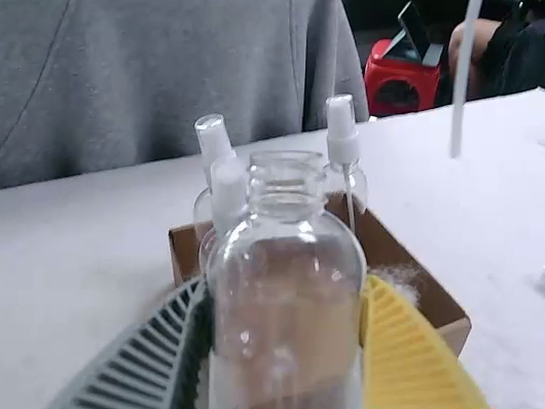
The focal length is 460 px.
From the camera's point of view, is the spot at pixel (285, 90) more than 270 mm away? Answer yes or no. yes
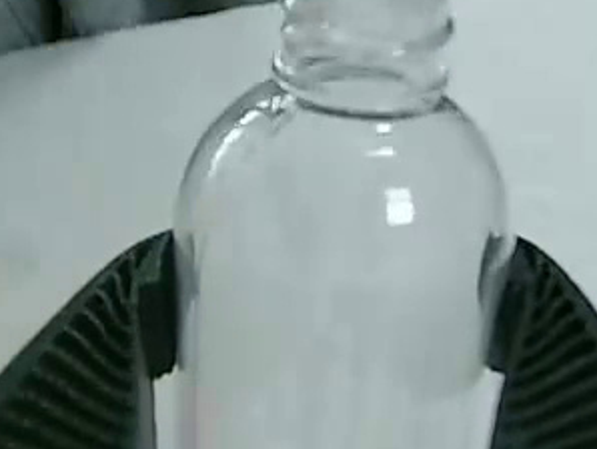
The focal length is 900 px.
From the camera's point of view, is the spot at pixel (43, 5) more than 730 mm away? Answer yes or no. no
